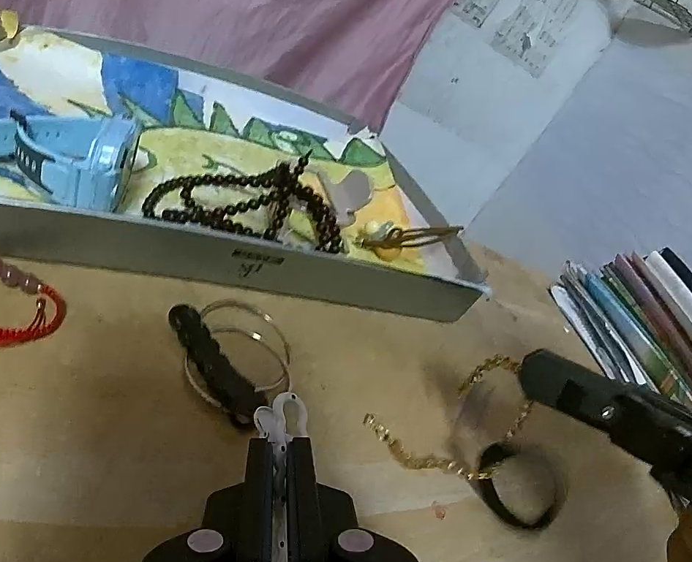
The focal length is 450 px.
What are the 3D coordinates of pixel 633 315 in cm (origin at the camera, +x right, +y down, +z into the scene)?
(39.2, 3.2, 51.6)

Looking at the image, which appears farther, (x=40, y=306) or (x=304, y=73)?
(x=304, y=73)

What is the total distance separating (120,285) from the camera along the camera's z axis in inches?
6.71

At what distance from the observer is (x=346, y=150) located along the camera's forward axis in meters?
0.403

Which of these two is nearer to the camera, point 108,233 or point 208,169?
point 108,233

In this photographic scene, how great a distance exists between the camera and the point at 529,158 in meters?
1.153

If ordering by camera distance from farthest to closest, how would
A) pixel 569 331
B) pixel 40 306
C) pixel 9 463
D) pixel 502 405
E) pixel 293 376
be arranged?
1. pixel 569 331
2. pixel 502 405
3. pixel 293 376
4. pixel 40 306
5. pixel 9 463

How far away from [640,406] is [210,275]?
0.184 metres

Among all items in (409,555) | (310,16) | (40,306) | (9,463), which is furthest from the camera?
(310,16)

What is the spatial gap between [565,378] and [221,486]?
13.2 centimetres

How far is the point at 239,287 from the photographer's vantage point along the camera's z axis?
21.0 cm

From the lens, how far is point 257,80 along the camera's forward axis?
37.7 centimetres

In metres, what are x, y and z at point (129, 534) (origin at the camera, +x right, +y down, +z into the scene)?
(-0.061, 0.073, 0.104)

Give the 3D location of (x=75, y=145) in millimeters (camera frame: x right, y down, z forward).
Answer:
(-134, -75, 192)

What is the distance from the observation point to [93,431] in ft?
0.397

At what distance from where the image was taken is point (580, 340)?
0.463 meters

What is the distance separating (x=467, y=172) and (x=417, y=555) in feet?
3.649

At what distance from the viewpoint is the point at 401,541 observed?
0.155 metres

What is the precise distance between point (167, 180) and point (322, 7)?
2.011ft

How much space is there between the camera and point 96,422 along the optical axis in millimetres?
124

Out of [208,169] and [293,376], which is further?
[208,169]

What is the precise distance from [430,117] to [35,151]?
3.186 feet

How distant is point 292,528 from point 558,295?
0.514 m
